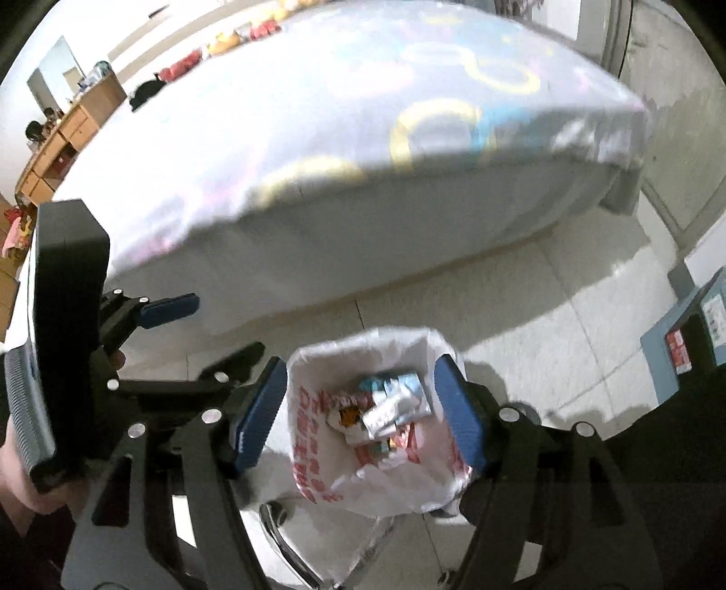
**What's the depth of pixel x=184, y=254 in this frame (inches)? Digits only.**
8.9

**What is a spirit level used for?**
It is used to check whether a surface is perfectly horizontal or vertical.

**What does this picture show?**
A black gripper with blue pads is held over a white plastic bag of rubbish on a tiled floor, beside a bed with a patterned sheet.

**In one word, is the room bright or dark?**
Bright

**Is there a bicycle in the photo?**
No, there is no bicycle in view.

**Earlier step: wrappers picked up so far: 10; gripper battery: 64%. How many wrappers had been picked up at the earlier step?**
10 wrappers

**Pick the nearer of the white patterned sheet near x=344, y=135 and pixel x=381, y=325.**
white patterned sheet near x=344, y=135

